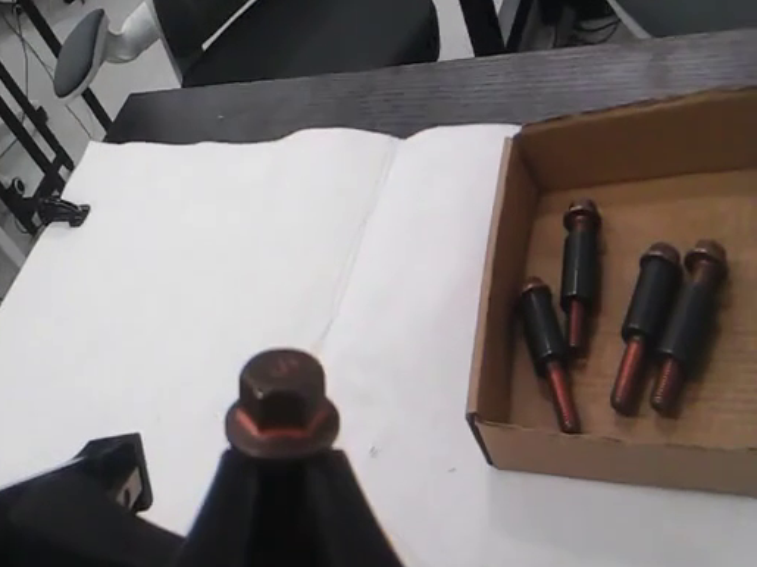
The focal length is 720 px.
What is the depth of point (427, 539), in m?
0.35
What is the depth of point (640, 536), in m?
0.31
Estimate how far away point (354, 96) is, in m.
0.62
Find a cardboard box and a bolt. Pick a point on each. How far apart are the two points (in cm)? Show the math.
Cardboard box: at (666, 169), depth: about 41.7 cm
Bolt: at (690, 325), depth: about 35.2 cm
Offset in the image plane: about 8.8 cm
Depth offset = 41.7 - 35.2 = 6.5 cm
Straight-line distance = sqrt(offset in the image plane^2 + depth offset^2) = sqrt(8.8^2 + 6.5^2) = 10.9 cm
